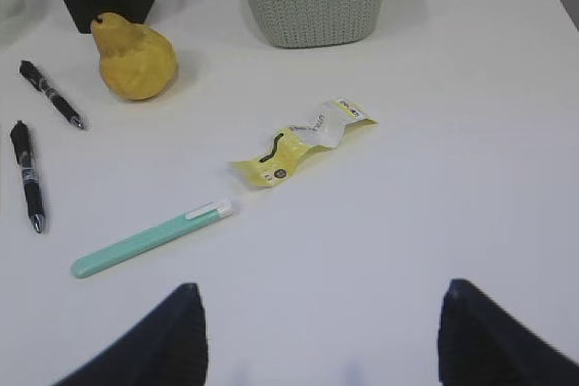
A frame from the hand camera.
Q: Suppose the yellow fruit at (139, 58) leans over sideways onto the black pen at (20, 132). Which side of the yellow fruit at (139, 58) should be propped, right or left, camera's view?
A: Left.
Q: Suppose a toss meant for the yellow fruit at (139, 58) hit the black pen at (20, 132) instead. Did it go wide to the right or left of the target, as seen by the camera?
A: Left.
